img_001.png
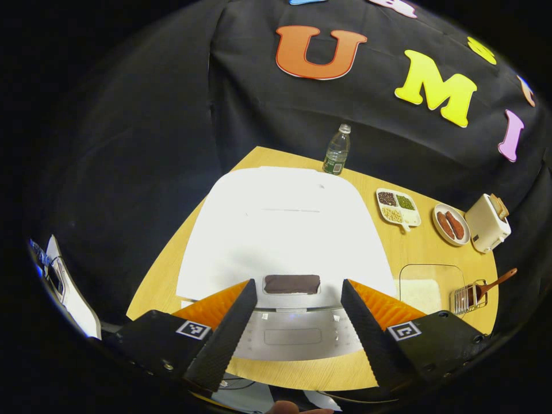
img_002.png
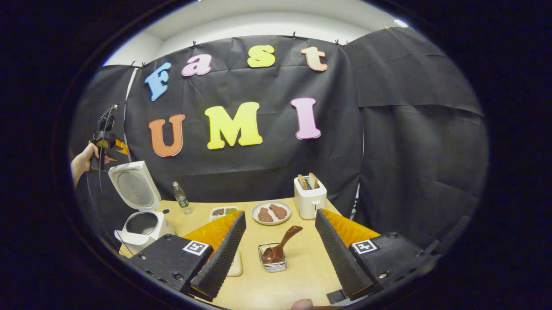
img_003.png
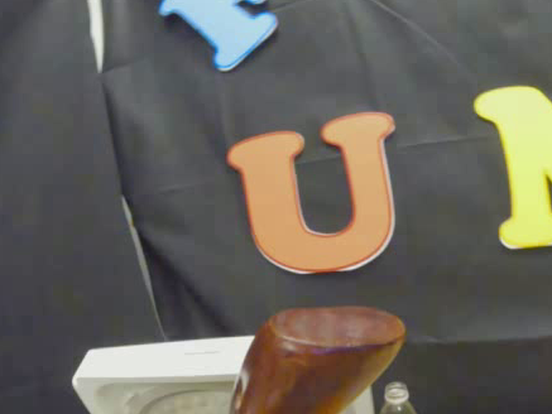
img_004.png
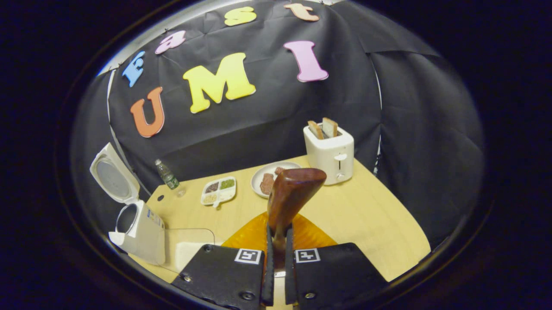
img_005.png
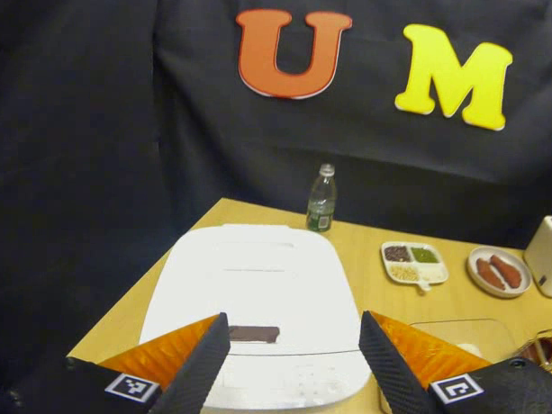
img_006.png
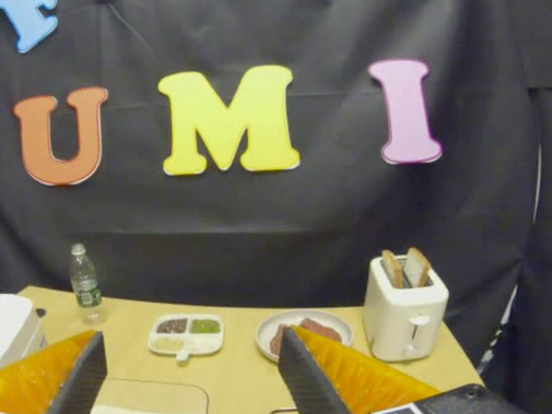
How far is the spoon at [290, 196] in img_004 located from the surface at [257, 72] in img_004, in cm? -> 71.7
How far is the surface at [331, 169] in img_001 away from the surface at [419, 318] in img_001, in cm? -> 47.0
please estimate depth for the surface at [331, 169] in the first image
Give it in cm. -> 48.1
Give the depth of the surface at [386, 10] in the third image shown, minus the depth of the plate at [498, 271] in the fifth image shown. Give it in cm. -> 17.2
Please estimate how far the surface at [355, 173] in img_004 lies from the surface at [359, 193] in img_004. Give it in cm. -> 10.5
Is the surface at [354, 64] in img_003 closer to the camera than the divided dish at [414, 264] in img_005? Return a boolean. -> false
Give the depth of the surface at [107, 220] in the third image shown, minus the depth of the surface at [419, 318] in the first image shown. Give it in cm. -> 69.4
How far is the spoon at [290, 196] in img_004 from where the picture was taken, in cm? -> 7.9
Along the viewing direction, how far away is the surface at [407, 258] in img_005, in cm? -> 58.8
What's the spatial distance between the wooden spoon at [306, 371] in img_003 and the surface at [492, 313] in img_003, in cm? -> 66.7
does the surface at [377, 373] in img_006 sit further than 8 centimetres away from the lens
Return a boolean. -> true
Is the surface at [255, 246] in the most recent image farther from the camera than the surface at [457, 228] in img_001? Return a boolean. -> true
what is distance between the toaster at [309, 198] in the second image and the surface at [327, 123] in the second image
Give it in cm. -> 62.4
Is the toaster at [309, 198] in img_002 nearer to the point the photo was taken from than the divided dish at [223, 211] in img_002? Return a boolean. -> true
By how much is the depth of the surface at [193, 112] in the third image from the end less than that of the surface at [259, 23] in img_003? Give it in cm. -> 14.9
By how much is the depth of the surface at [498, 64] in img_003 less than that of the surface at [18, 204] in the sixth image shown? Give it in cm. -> 23.0
